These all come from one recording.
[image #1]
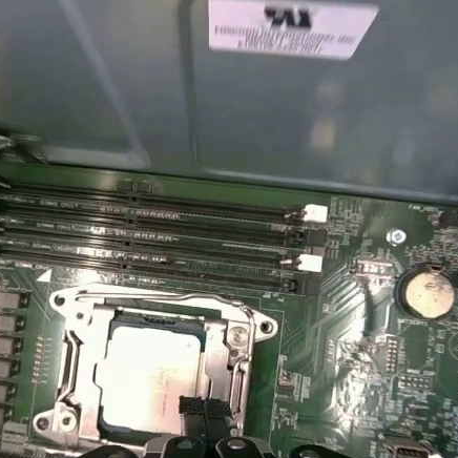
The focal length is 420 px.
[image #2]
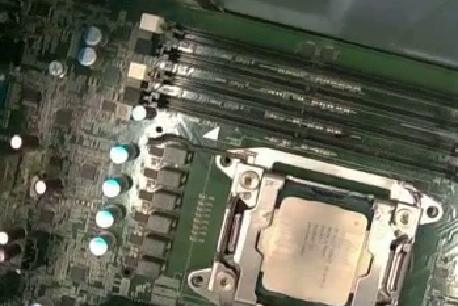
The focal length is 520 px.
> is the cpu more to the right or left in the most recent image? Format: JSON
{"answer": "right"}
